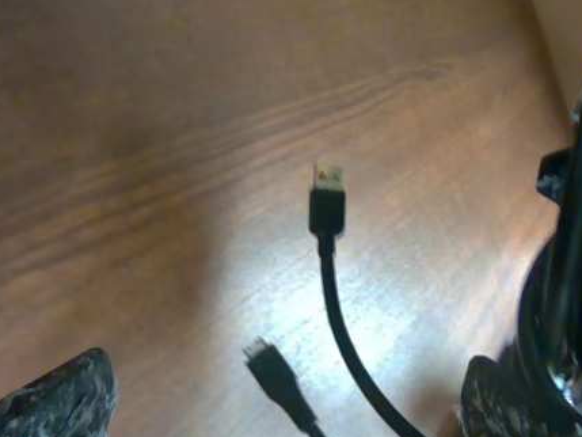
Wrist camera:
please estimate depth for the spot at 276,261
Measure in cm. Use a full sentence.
From the viewpoint of this photo, the spot at 276,261 is 29.7 centimeters away.

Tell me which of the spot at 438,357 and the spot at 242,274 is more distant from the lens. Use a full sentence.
Between the spot at 438,357 and the spot at 242,274, the greater distance from the camera belongs to the spot at 438,357.

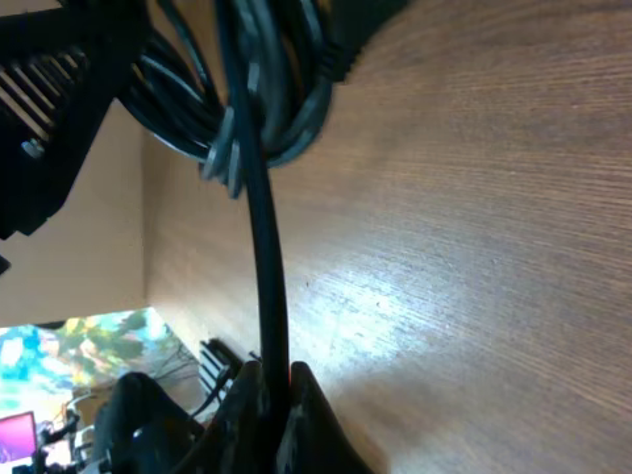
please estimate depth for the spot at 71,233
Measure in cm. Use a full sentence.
From the viewpoint of this photo, the spot at 71,233 is 78.6 centimeters away.

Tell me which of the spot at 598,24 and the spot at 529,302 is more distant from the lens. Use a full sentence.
Between the spot at 598,24 and the spot at 529,302, the greater distance from the camera belongs to the spot at 529,302.

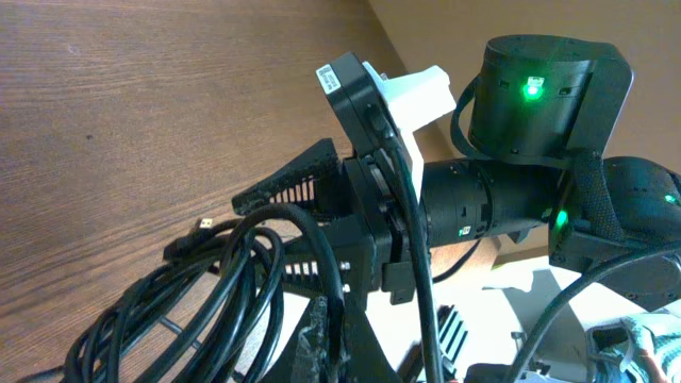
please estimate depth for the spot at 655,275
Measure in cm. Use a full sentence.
From the viewpoint of this photo, the spot at 655,275 is 18.6 centimeters away.

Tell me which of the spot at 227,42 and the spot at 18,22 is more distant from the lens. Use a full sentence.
Between the spot at 227,42 and the spot at 18,22, the greater distance from the camera belongs to the spot at 227,42.

